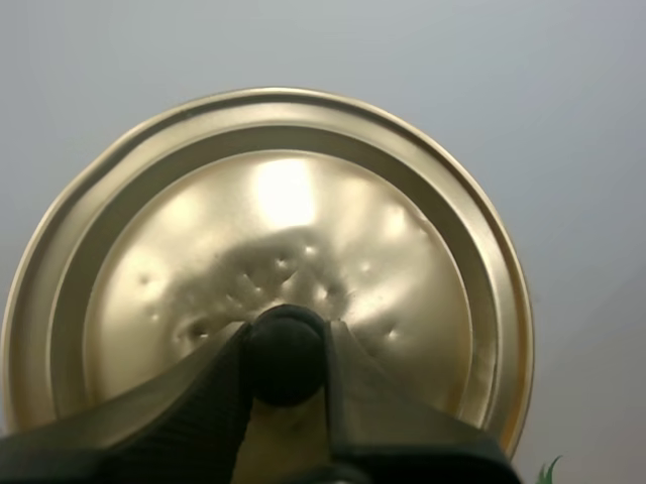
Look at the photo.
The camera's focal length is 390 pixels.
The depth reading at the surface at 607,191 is 330 millimetres.
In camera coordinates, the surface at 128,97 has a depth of 276 millimetres.
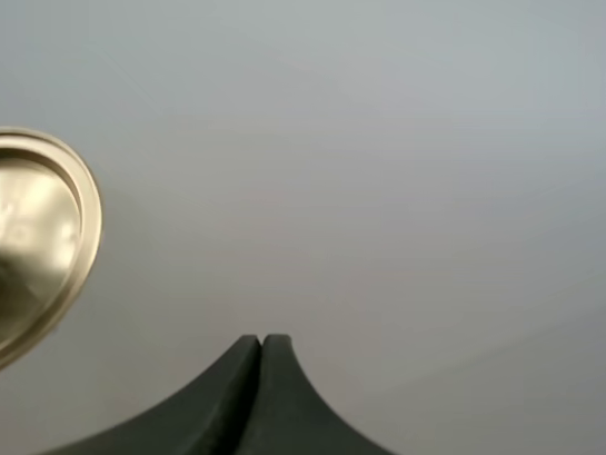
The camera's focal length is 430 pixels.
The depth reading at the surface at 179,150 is 411 millimetres.
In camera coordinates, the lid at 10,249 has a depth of 259 millimetres.
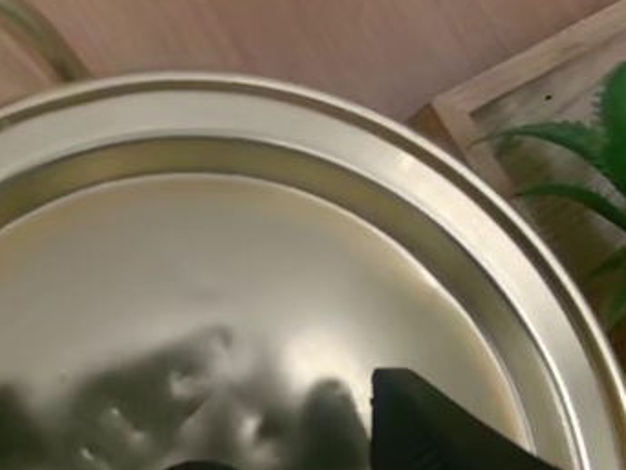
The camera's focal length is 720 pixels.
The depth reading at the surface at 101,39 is 208 millimetres.
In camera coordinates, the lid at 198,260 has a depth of 134 millimetres.
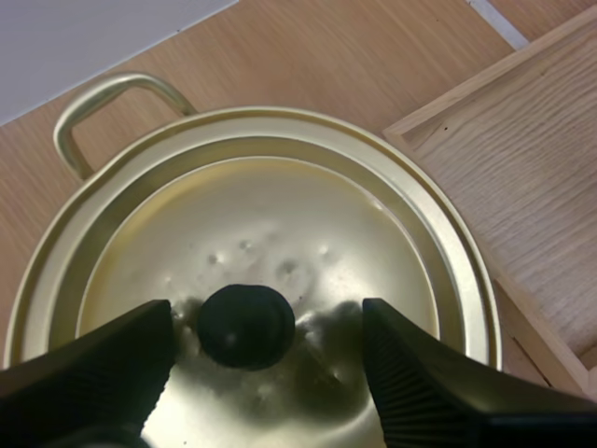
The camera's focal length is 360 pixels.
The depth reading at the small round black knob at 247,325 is 101 millimetres.
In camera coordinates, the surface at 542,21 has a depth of 246 millimetres.
